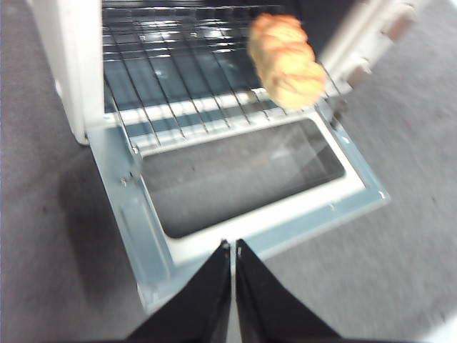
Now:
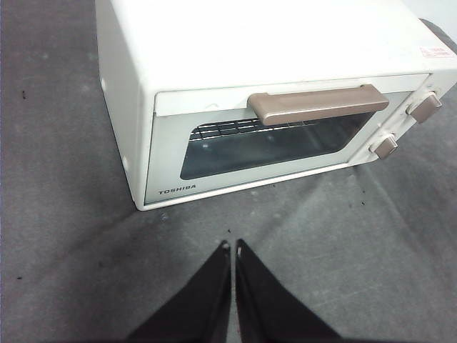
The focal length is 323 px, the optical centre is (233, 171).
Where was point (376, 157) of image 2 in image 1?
[349, 88]
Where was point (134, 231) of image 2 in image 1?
[81, 172]
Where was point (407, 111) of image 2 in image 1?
[383, 30]
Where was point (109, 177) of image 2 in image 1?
[47, 112]
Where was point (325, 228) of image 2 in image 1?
[295, 163]
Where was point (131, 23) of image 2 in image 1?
out of view
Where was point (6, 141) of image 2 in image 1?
out of view
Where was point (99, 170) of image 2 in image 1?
[34, 104]
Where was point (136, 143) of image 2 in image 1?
[61, 52]
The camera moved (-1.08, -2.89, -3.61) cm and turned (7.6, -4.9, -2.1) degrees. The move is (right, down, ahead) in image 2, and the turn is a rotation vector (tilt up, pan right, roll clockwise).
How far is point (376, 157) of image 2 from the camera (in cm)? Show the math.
Match in image 1: (349, 88)
Lens distortion: small
Corrected for the turn = (349, 88) rotated by (-7.6, 4.9, 2.1) degrees = (380, 135)
Shift in y = 135 − 157 = -22 px
Pixels from centre = 135 − 171 = -36 px
Depth = (focal length × move down − pixels from centre × move ahead) ÷ shift = (323 × (-2.89) − (-36) × (-3.61)) ÷ (-22) = (-933.47 − 129.96) ÷ (-22) = -1063.43 ÷ (-22) = 48.3 cm
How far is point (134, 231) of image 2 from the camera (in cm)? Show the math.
Match in image 1: (81, 172)
Lens distortion: small
Corrected for the turn = (81, 172) rotated by (-7.6, 4.9, 2.1) degrees = (112, 209)
Shift in x = 112 − 134 = -22 px
Pixels from centre = 112 − 233 = -121 px
Depth = (focal length × move right − pixels from centre × move ahead) ÷ shift = (323 × (-1.08) − (-121) × (-3.61)) ÷ (-22) = (-348.84 − 436.81) ÷ (-22) = -785.65 ÷ (-22) = 35.7 cm
